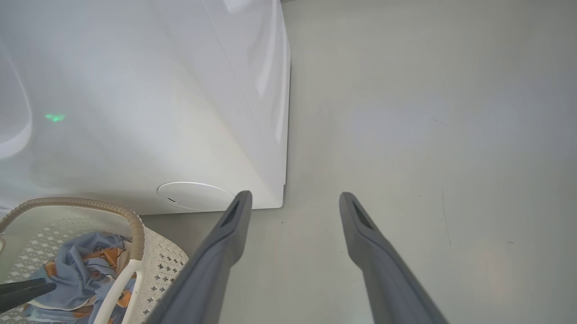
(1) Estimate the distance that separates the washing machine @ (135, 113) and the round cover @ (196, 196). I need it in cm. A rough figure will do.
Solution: My estimate is 17 cm.
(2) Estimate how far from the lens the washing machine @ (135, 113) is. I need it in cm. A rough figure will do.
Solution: Approximately 18 cm.
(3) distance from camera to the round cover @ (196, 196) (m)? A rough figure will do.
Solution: I'd say 0.32 m.
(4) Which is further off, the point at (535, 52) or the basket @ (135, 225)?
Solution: It's the point at (535, 52).
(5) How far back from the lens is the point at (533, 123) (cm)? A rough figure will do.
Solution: The camera is 37 cm from the point at (533, 123).
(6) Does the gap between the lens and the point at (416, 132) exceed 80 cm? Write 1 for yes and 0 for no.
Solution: 0
